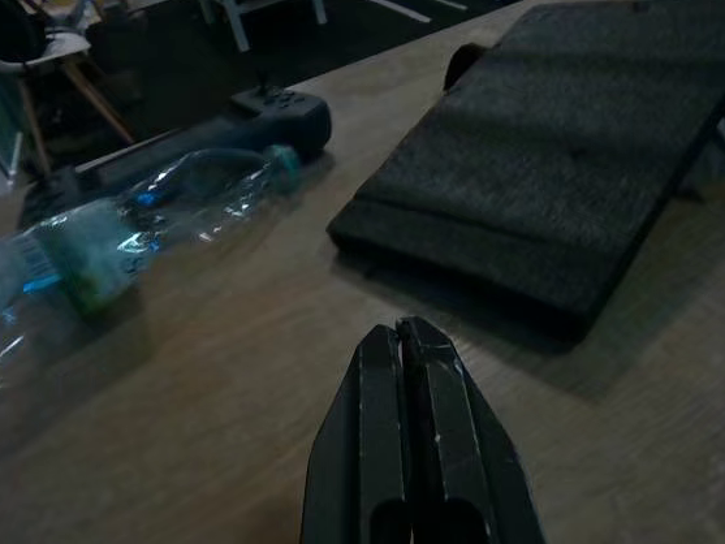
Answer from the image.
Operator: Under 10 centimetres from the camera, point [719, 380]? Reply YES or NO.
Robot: NO
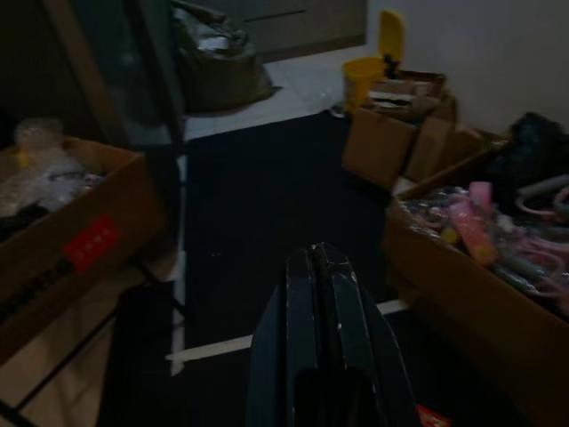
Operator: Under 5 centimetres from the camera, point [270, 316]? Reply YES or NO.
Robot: NO
